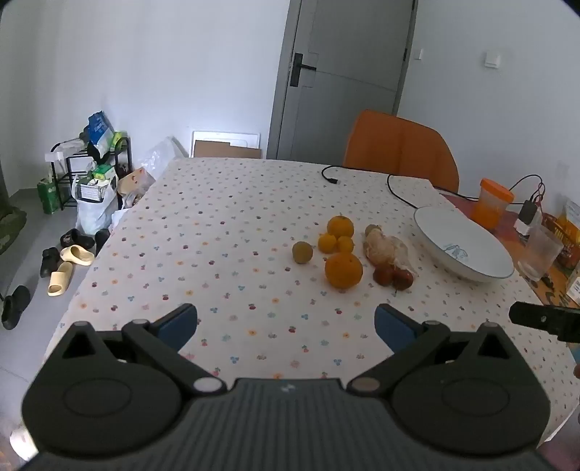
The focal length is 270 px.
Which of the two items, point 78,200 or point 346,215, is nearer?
point 346,215

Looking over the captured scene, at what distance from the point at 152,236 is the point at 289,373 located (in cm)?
24.9

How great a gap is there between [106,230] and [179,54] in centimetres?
121.6

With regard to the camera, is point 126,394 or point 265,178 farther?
point 265,178

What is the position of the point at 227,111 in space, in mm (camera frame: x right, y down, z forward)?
(-407, -868, 1605)

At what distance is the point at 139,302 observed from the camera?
0.240m

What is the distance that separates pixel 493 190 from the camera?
1.667ft

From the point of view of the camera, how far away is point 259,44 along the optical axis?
1367mm

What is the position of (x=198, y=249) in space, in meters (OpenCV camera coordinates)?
(-0.113, 0.008, 0.325)

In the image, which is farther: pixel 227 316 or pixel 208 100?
pixel 208 100

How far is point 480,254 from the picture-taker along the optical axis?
41.1 cm

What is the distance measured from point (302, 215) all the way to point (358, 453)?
406 millimetres

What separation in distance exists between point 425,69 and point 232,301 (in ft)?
6.055

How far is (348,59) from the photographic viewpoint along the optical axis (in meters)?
1.474

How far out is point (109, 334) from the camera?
80 millimetres

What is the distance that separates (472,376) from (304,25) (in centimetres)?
189.9

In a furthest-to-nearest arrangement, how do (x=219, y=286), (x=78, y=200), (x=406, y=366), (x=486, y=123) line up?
(x=78, y=200) > (x=486, y=123) > (x=219, y=286) > (x=406, y=366)

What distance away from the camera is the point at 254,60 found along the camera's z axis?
1.431 m

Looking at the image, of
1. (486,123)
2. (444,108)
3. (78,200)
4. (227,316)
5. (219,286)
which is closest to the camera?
(227,316)

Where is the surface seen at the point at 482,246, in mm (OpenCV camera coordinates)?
(373, 8, 422)

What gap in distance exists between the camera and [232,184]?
19.47 inches

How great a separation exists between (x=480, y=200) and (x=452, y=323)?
0.461m

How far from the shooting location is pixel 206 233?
0.356m
